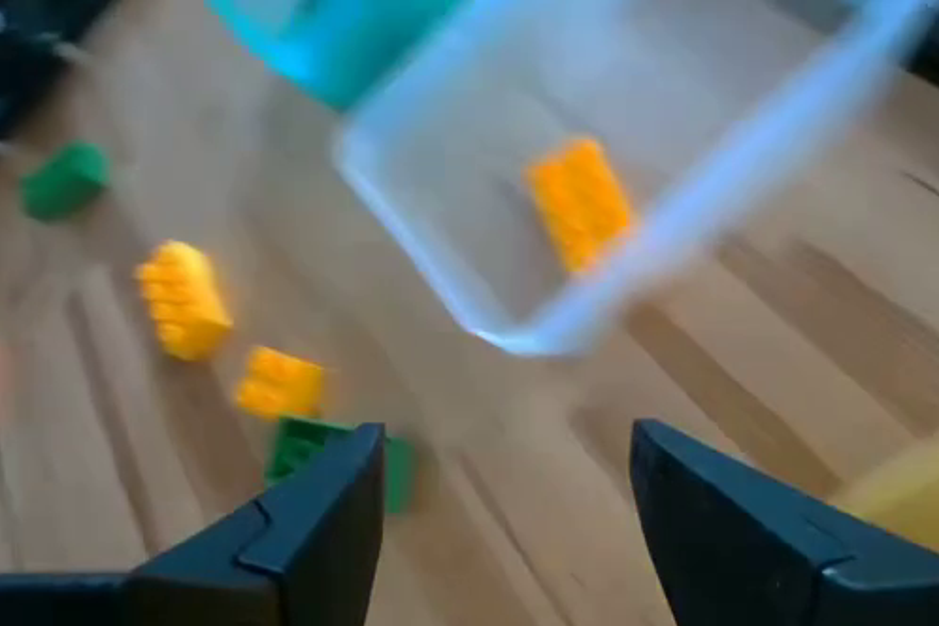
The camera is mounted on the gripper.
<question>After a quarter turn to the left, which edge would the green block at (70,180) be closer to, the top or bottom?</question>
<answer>bottom</answer>
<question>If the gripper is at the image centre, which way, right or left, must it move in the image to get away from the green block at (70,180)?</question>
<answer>right</answer>
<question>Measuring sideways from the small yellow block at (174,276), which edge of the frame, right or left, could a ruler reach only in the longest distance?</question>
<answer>right</answer>
